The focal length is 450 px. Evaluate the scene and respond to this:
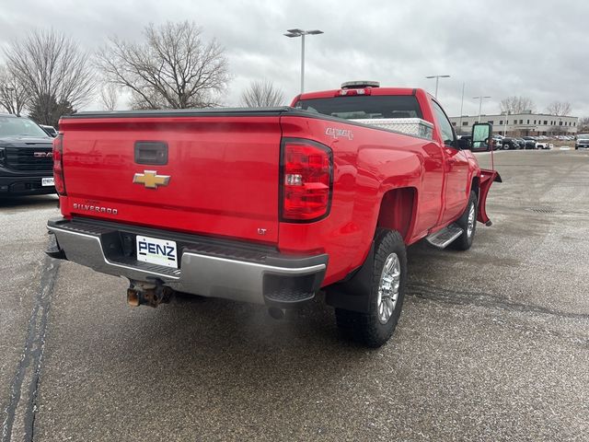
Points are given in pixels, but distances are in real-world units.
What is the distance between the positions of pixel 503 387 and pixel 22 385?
2815mm

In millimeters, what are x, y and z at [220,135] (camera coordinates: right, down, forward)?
(-394, -453, 2398)

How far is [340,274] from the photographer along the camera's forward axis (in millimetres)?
2576

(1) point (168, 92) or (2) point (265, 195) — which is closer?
(2) point (265, 195)

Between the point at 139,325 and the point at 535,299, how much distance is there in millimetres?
3443

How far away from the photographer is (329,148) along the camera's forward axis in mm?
2271

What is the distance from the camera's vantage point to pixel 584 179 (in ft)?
53.6

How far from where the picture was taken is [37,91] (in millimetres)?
25562

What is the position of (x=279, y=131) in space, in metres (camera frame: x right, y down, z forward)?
(-0.08, -0.44, 2.23)

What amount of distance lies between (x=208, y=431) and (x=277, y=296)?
759 millimetres

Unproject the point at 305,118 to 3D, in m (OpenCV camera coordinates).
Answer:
(0.05, -0.50, 2.20)

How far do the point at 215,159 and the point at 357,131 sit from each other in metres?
0.80

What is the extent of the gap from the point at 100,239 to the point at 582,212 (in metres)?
9.64

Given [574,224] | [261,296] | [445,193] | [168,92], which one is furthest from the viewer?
[168,92]

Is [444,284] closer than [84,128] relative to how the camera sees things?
No

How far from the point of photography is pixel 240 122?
231 cm

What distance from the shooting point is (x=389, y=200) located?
3.24m

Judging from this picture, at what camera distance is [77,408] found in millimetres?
2426

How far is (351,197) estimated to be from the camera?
2.46 m

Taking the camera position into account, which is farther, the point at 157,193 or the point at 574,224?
the point at 574,224

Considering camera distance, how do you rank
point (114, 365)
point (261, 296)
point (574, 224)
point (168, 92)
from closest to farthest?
point (261, 296)
point (114, 365)
point (574, 224)
point (168, 92)

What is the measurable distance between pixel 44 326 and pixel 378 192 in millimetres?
2682

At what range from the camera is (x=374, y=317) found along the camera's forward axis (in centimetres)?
288
